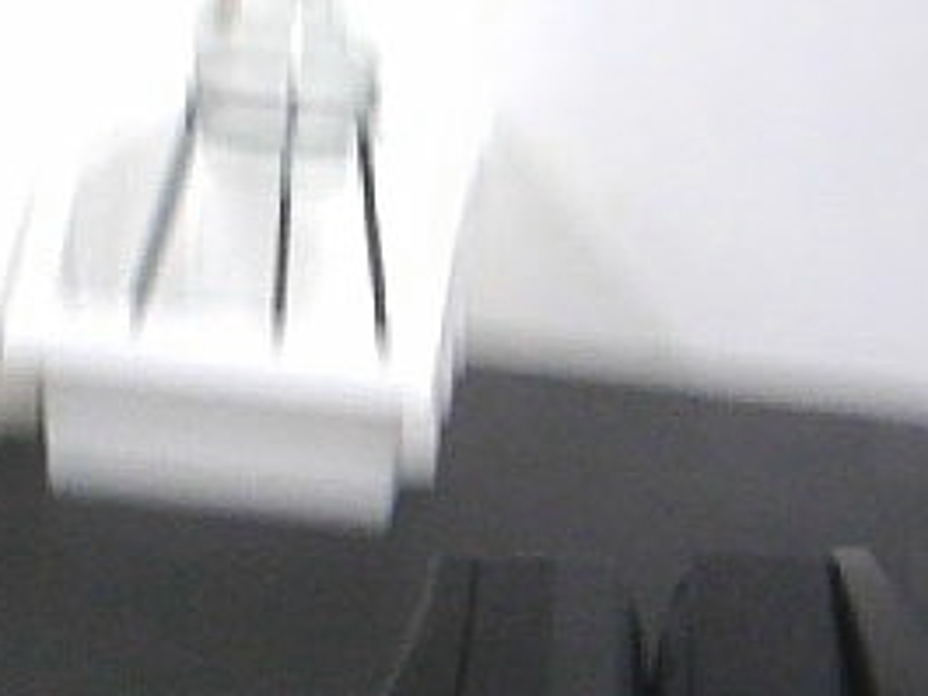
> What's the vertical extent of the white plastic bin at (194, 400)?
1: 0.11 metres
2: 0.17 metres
1
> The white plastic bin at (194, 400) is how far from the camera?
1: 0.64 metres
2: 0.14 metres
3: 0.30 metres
1
